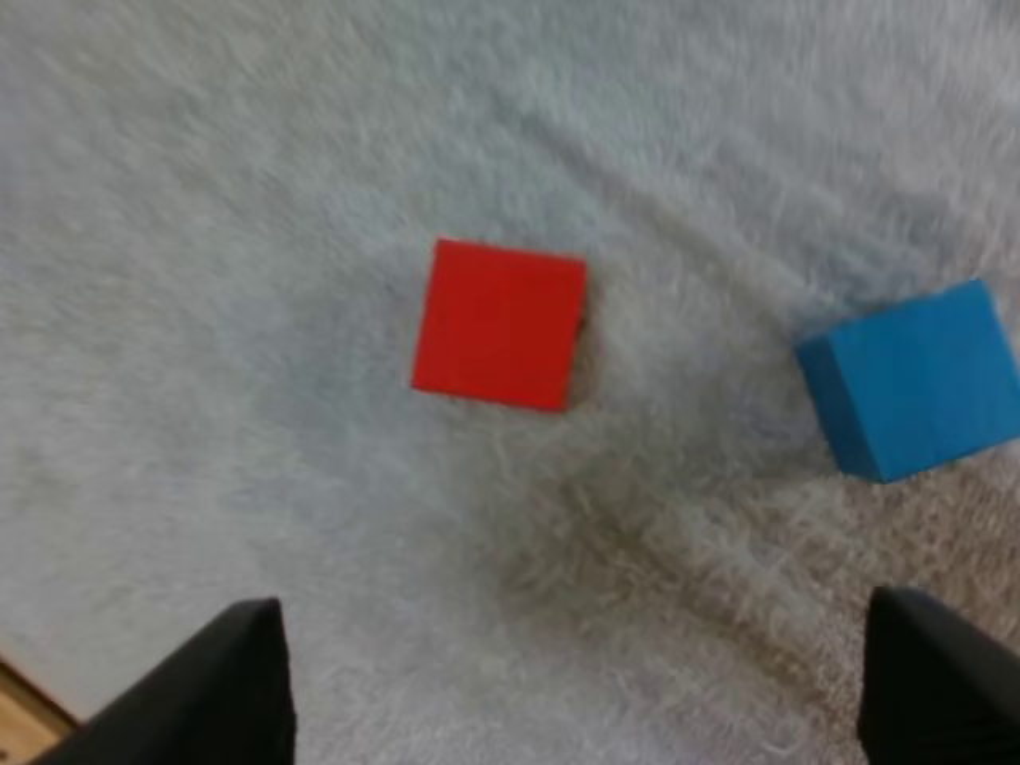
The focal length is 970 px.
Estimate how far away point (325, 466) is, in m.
0.235
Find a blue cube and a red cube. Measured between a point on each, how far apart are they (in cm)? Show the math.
Blue cube: pixel (912, 383), depth ≈ 21.7 cm
Red cube: pixel (501, 325), depth ≈ 23.4 cm
Offset across the image ≈ 9.3 cm
Depth offset = 23.4 - 21.7 = 1.7 cm
Straight-line distance = sqrt(offset across the image^2 + depth offset^2) = sqrt(9.3^2 + 1.7^2) = 9.5 cm
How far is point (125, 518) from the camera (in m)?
0.241
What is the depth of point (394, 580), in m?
0.237
